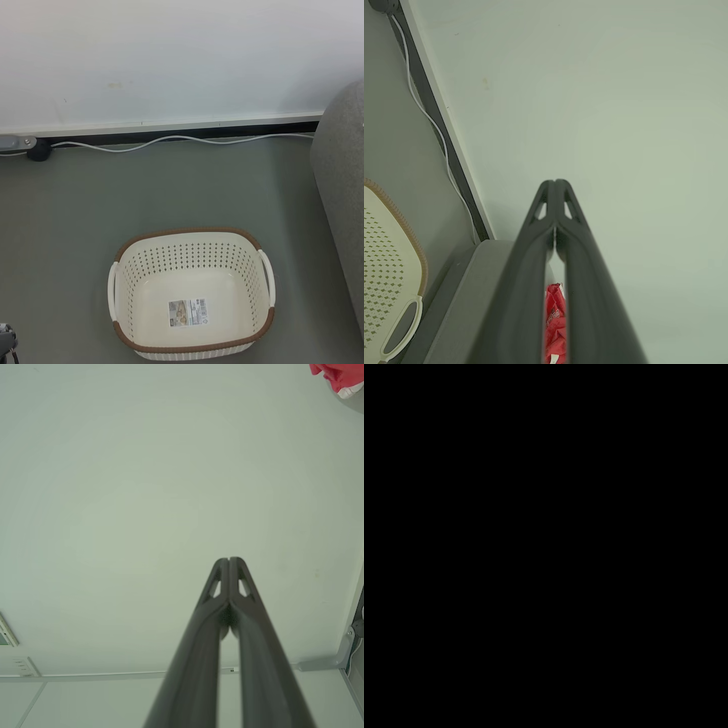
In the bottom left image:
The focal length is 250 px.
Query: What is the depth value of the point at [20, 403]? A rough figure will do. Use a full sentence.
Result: Seen from the camera, the point at [20, 403] lies at a depth of 0.56 m.
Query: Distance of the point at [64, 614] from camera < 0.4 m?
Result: no
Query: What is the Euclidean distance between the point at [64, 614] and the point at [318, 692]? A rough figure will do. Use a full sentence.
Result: Measured in 3D, the distance from the point at [64, 614] to the point at [318, 692] is 0.86 m.
